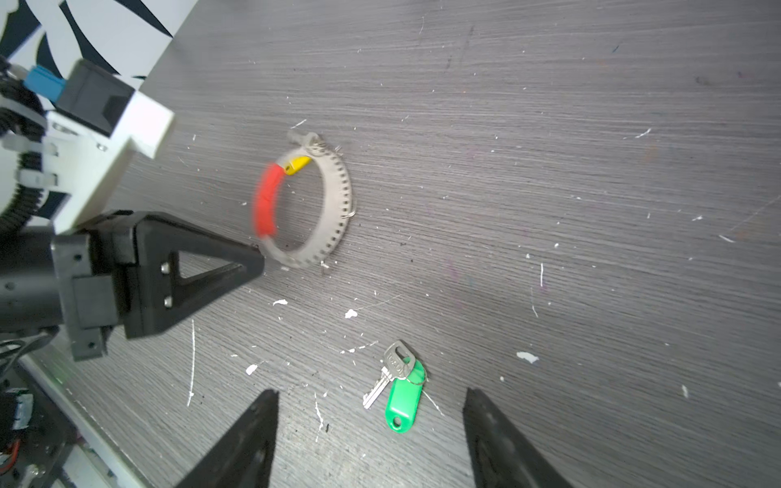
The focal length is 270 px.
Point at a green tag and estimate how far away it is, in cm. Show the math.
Location: (405, 392)
Opposite edges: (390, 392), (419, 399)
Size in the image = sqrt((419 - 390)^2 + (399 - 392)^2) = 30 px
Real size ≈ 2.1 cm
Depth = focal length * real size / size in the image = 270 * 2.1 / 30 = 18.9 cm
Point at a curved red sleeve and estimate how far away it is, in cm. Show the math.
Location: (272, 177)
Opposite edges: (261, 236), (273, 163)
Size in the image = sqrt((273 - 261)^2 + (236 - 163)^2) = 74 px
Real size ≈ 9.0 cm
Depth = focal length * real size / size in the image = 270 * 9.0 / 74 = 32.8 cm
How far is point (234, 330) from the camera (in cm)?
27.1
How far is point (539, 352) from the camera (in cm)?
18.7
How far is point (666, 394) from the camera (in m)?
0.161
